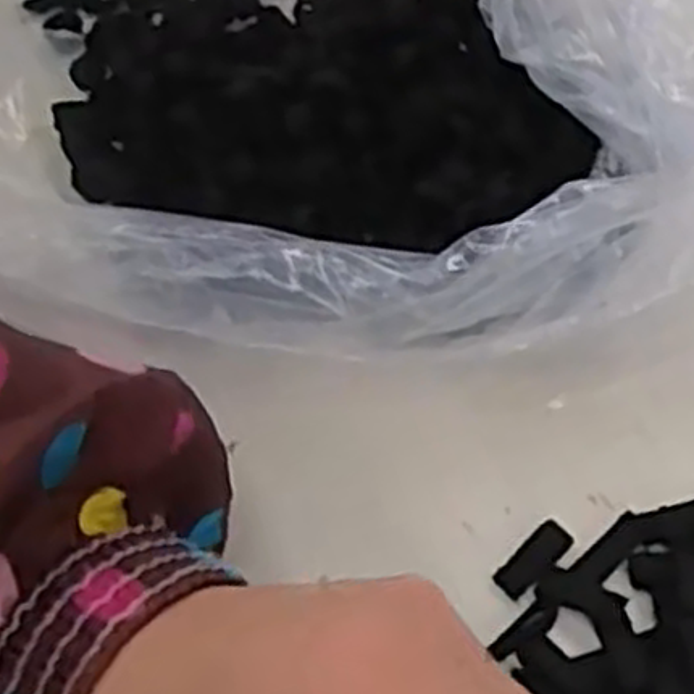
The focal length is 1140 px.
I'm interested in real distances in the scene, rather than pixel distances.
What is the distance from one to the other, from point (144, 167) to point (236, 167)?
35 millimetres

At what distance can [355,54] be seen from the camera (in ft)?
1.408

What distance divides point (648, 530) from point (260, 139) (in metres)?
0.185

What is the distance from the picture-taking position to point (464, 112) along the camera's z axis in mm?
403

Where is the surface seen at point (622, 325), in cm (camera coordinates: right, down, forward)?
(8.2, -0.7, 33.3)

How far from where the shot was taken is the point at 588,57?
1.138 ft

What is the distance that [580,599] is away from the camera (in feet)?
1.071

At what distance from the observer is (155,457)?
276mm

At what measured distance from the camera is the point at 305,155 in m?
0.394

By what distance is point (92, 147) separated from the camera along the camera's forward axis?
42.1 cm

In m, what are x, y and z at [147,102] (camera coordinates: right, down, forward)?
(-0.070, -0.087, 0.409)

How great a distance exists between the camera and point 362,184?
39.7cm

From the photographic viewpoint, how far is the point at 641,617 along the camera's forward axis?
1.055 ft

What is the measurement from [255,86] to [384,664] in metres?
0.251

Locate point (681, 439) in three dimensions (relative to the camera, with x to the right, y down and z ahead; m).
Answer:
(0.109, 0.030, 0.366)
